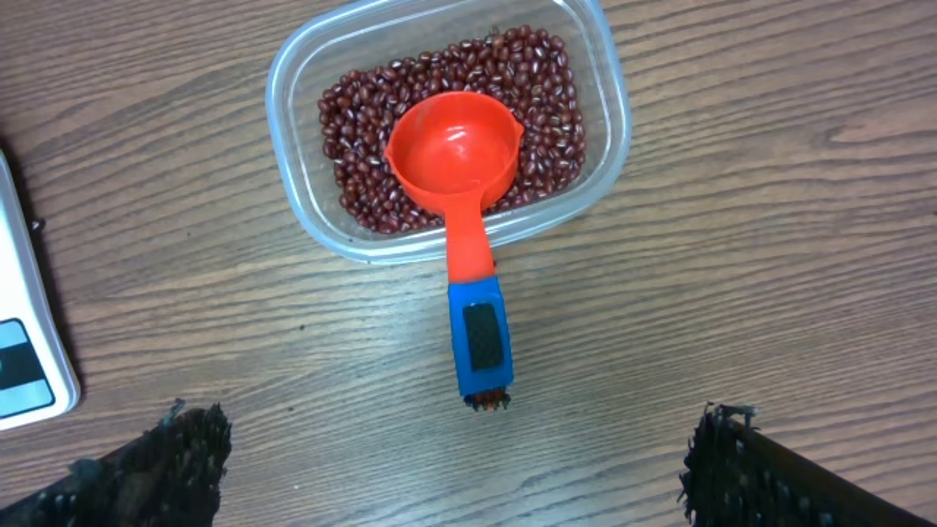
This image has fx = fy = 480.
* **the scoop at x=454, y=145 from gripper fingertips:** 187 mm
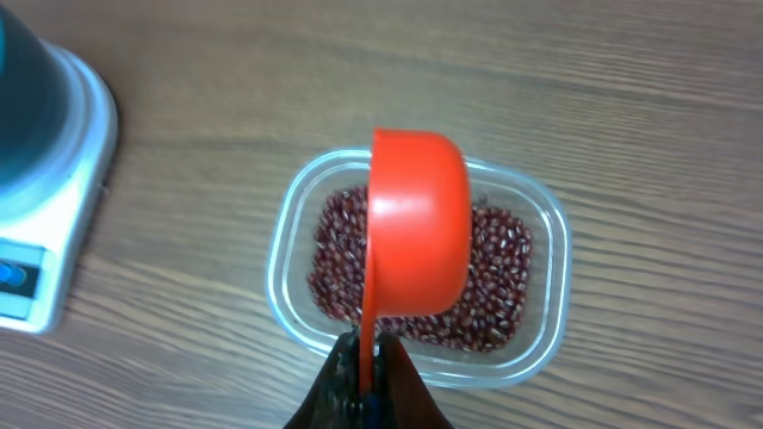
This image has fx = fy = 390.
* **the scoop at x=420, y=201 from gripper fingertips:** 40 mm
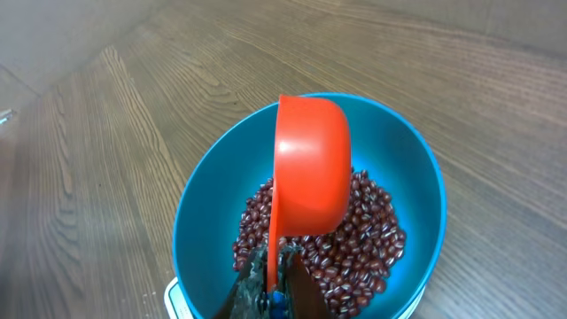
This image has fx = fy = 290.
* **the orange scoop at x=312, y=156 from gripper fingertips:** 38 mm
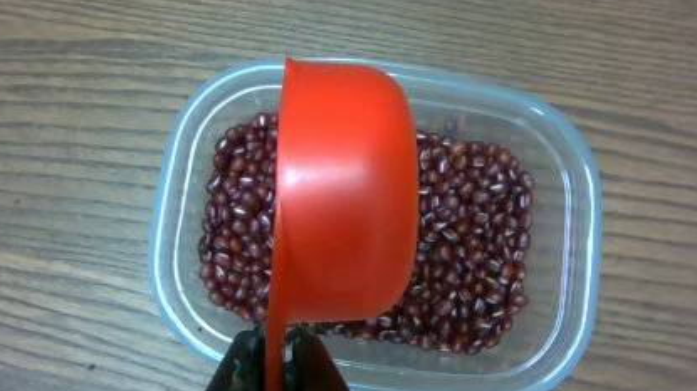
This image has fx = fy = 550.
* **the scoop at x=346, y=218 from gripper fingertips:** 27 mm
